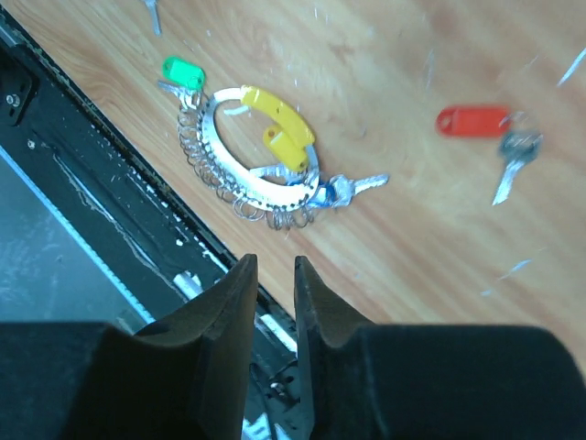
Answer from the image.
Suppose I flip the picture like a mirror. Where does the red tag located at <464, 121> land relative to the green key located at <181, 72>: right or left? left
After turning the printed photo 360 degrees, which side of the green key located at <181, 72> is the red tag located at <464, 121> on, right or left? right
